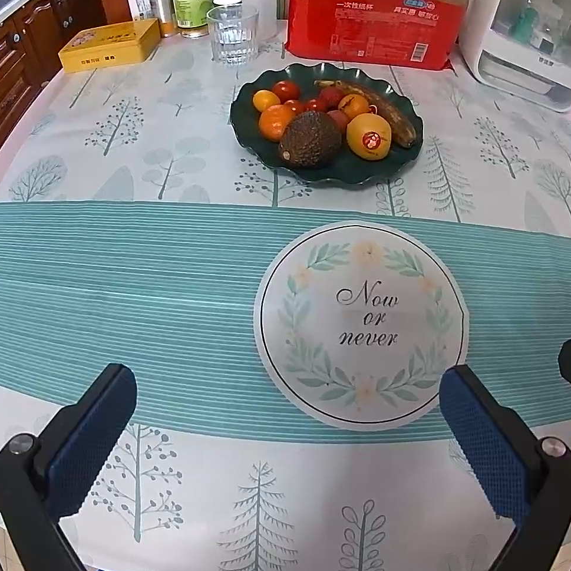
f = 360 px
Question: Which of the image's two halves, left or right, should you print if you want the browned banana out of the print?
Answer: left

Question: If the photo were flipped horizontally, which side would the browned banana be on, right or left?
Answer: left

